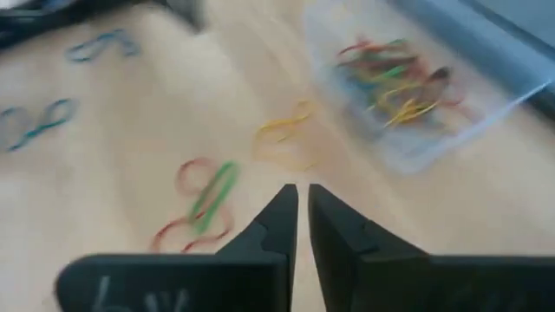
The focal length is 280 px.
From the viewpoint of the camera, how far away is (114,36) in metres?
0.45

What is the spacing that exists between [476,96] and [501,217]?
0.464 feet

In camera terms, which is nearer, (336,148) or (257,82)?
(336,148)

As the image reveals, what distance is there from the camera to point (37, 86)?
40.9 centimetres

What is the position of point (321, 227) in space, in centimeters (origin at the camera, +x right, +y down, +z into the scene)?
(1.4, 2.3, 9.0)

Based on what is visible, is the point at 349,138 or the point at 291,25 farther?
the point at 291,25

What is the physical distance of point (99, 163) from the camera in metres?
0.33

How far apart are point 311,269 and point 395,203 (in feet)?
0.34

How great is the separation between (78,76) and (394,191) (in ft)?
1.49

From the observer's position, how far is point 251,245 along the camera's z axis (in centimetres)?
6.2

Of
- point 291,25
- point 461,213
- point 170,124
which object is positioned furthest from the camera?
point 291,25

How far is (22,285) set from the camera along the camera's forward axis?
274mm

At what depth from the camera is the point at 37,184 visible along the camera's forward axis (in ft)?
1.08

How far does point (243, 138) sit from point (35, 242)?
0.24m

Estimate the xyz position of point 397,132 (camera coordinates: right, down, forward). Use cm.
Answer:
(12.6, -2.6, 29.4)

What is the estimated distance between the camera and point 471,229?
0.831ft

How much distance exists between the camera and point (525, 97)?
0.31 meters

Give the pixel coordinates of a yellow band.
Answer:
(282,126)

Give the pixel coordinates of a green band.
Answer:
[204,204]
